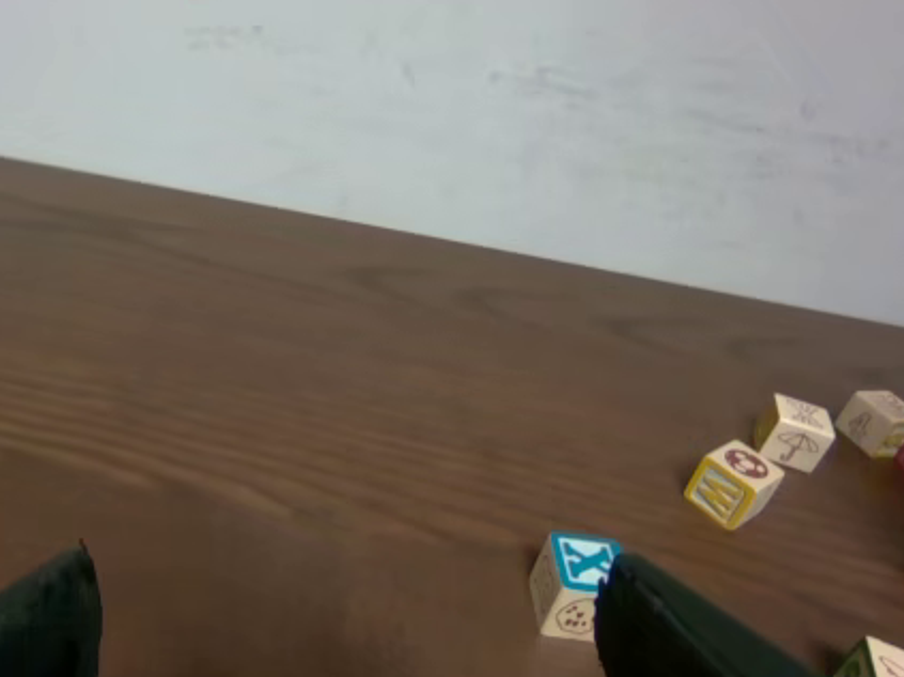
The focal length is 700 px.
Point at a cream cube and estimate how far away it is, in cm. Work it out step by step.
Position in the image: (881, 419)
Edge pixels: (857, 445), (898, 398)
Size in pixels = sqrt((898 - 857)**2 + (445 - 398)**2) = 62 px
Actual size ~ 3.7 cm
Depth = focal length * actual size / size in pixels = 700 * 3.7 / 62 = 41.8 cm
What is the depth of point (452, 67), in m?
0.533
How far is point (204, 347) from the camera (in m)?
0.423
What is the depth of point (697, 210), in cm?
56.3
